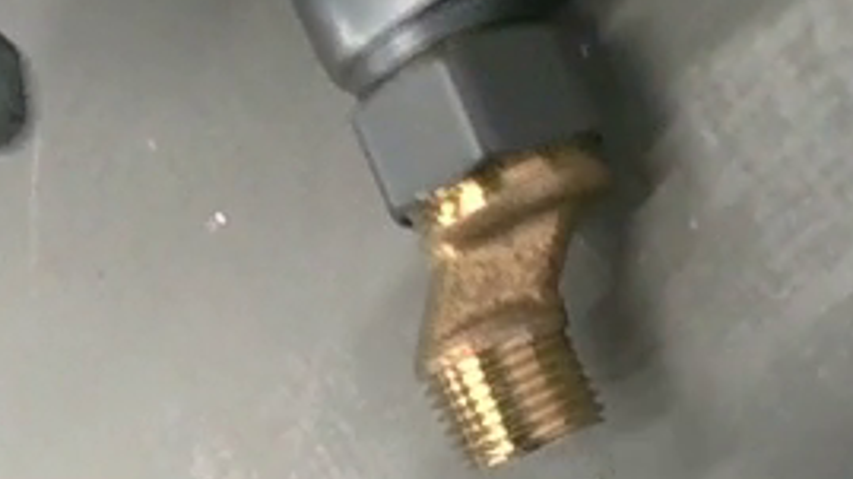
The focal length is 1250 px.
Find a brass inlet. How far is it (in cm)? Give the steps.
Position in the image: (499, 366)
Endpoints: (515, 157), (515, 458)
Size in pixels = 458 - 157 = 301 px
True size ~ 3.5 cm
Distance from the camera = focal length * true size / size in pixels = 1250 * 3.5 / 301 = 14.5 cm
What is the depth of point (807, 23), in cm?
14.6
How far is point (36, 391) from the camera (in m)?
0.241
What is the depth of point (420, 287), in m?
0.183
